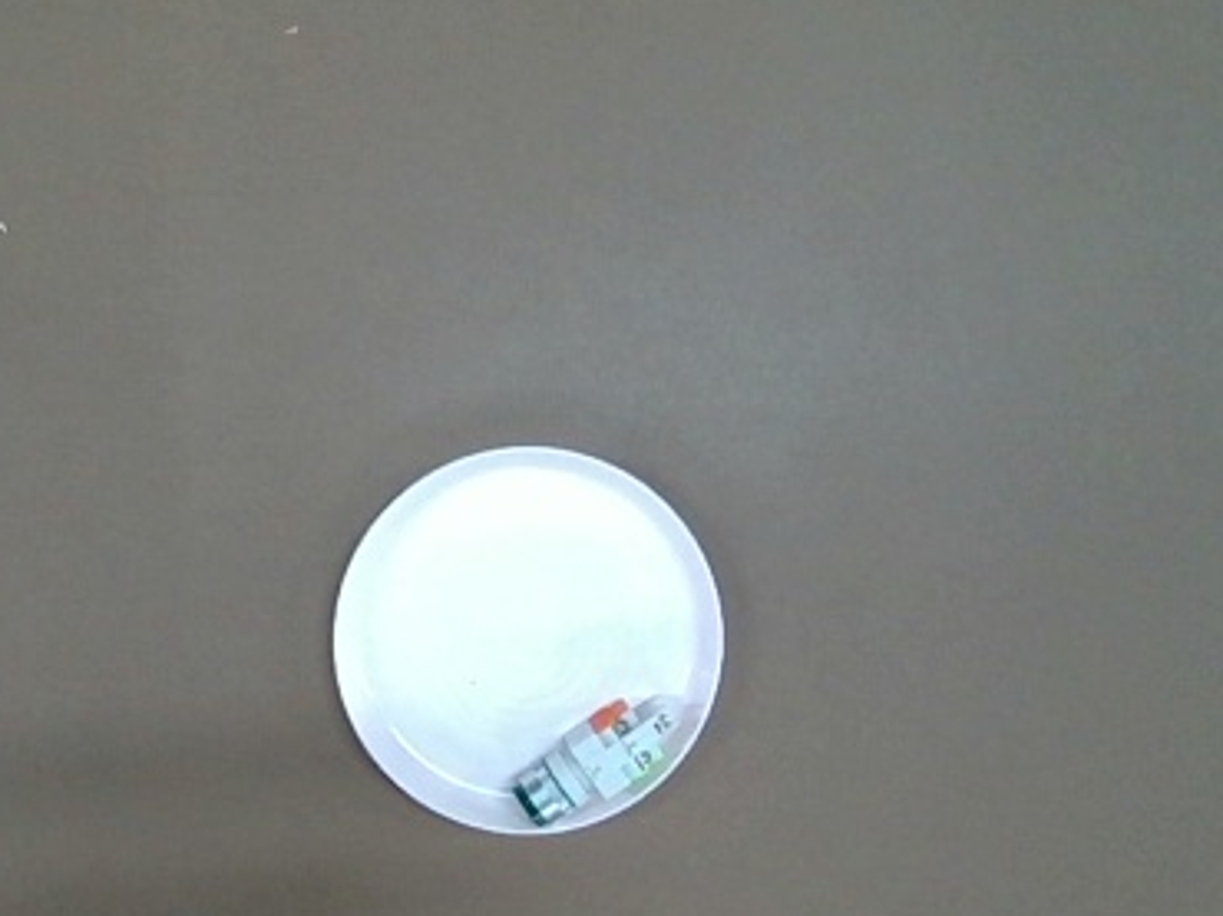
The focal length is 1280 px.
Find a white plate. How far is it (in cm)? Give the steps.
Pixel: (523, 590)
Endpoints: (335, 639), (722, 639)
Apparent size = 722 − 335 = 387 px
Actual size ≈ 18.5 cm
Distance from the camera = focal length × actual size ÷ apparent size = 1280 × 18.5 ÷ 387 = 61.2 cm
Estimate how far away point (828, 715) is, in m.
0.625
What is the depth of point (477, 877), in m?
0.636
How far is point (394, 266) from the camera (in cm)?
61.2
